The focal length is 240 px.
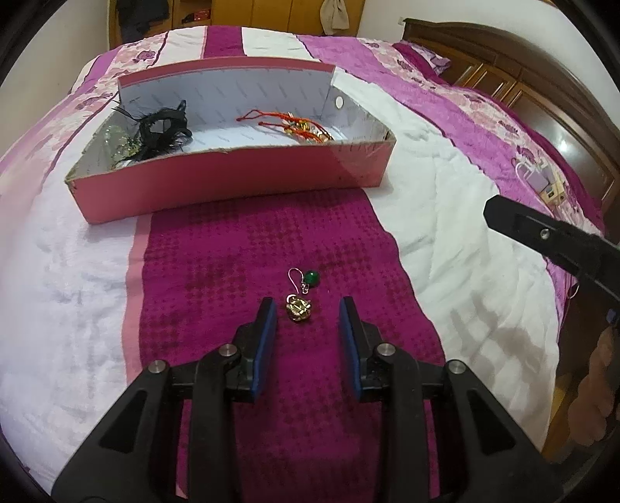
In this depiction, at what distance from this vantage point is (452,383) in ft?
0.18

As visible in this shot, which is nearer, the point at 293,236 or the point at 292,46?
the point at 293,236

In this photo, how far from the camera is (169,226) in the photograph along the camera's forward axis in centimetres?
14.5

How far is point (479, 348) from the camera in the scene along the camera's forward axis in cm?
12.5

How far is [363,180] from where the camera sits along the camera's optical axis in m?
0.20

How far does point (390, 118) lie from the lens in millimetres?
334

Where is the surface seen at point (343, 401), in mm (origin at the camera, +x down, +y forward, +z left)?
(78, 101, -19)

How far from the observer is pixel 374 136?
21.6 centimetres

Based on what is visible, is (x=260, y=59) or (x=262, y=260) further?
(x=260, y=59)

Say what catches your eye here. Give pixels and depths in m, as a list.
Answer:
- bed (446,163): 0.283 m
- green-bead earring (306,279): 0.138 m
- gold charm (298,308): 0.125 m

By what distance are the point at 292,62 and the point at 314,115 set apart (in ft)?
0.28

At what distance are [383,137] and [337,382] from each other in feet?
0.67

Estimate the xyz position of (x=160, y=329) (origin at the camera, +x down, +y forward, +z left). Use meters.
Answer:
(0.045, 0.105, 0.078)

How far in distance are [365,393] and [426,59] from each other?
166.1 cm

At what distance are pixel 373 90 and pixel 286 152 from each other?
454mm

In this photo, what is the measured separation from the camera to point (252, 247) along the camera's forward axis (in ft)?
0.47

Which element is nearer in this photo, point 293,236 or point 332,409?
point 332,409

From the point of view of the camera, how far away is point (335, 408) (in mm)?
98
